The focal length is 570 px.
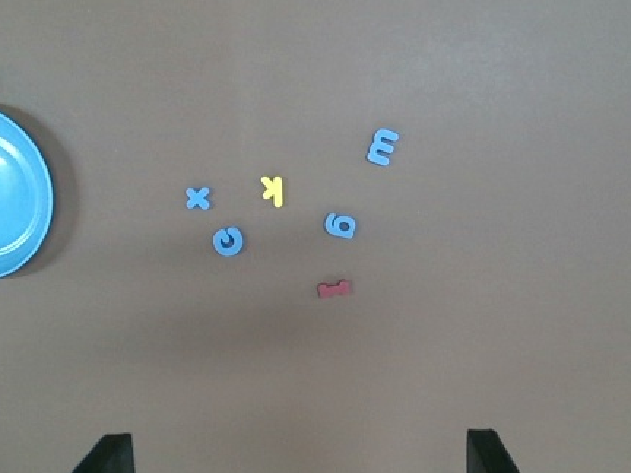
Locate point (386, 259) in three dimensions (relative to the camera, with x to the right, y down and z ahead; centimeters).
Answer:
(7.9, 2.5, 62.8)

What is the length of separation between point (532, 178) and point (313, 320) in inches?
11.35

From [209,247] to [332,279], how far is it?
0.467ft

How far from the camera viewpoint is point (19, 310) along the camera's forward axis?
0.67m

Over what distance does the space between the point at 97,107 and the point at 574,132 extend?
0.52m

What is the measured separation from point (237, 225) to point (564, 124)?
370 mm

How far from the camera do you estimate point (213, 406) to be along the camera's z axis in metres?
0.68

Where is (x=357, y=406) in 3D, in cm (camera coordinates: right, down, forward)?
(4.9, 20.0, 66.2)

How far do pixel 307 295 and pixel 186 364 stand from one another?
16.7cm

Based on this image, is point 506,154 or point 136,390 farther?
point 136,390

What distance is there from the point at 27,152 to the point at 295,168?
29.4 centimetres

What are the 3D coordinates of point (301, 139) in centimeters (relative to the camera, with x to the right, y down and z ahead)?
(-1.5, -10.5, 61.2)

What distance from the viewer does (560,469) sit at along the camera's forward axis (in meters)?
0.66

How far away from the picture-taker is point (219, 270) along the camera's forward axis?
0.65 metres

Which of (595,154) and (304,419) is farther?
(304,419)

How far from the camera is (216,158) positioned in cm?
62.3

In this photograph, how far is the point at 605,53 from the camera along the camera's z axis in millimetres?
573

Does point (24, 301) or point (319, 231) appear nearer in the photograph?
point (319, 231)

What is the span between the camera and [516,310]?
0.63m

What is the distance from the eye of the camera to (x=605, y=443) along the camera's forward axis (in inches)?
25.50

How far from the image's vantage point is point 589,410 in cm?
64.2
